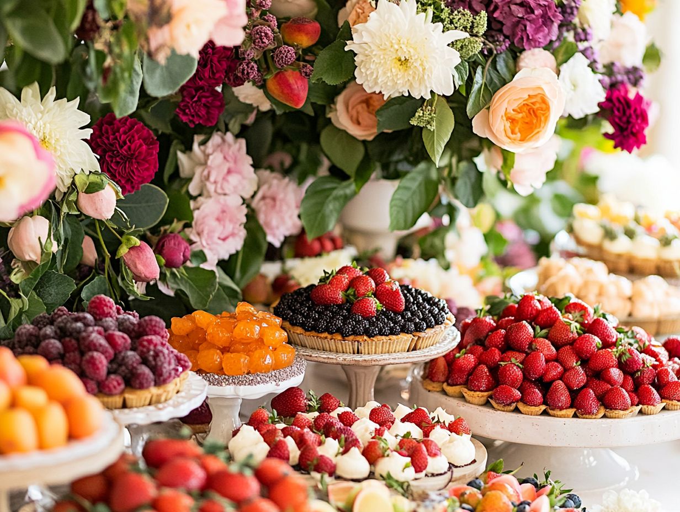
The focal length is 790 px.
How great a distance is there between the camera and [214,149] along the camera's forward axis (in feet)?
4.75

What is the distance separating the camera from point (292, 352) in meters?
1.15

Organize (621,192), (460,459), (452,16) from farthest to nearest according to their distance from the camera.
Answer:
(621,192), (452,16), (460,459)

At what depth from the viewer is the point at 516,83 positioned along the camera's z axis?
126cm

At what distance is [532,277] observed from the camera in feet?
6.80

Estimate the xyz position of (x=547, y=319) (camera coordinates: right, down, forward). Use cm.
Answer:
(35, 11, 136)

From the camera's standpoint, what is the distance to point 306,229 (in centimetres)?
152

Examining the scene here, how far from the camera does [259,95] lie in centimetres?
140

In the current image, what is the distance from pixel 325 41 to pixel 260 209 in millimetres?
383

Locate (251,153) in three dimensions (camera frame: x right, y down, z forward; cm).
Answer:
(-18, -21, 159)

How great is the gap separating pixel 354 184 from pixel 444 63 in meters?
0.43

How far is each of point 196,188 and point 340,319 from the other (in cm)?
41

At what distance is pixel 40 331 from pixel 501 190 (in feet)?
6.39

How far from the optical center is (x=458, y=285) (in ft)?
6.04

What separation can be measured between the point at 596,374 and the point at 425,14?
24.8 inches

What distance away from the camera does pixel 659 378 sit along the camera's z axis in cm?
129

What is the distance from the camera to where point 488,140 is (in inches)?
56.9

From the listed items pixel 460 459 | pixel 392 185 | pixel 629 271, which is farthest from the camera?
pixel 629 271

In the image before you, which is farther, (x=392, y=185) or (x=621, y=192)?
(x=621, y=192)

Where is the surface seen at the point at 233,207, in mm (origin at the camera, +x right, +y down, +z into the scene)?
(-194, -89, 1451)

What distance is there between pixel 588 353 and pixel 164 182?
0.80 metres

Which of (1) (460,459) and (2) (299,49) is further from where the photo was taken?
(2) (299,49)

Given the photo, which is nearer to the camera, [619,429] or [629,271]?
[619,429]
